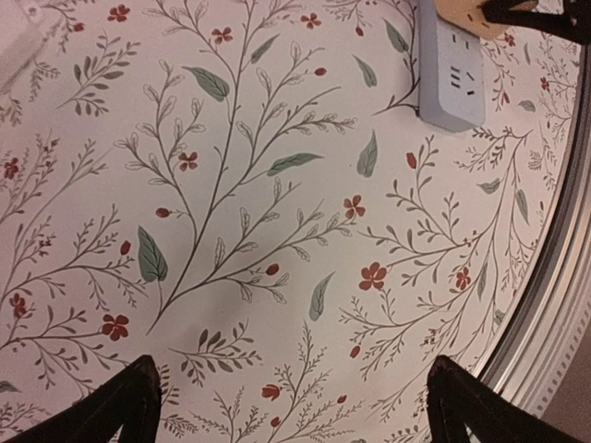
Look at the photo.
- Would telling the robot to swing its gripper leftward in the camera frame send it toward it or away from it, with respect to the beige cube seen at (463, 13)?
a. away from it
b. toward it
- a. away from it
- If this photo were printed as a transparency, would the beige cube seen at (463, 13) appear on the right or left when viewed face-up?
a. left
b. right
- b. right
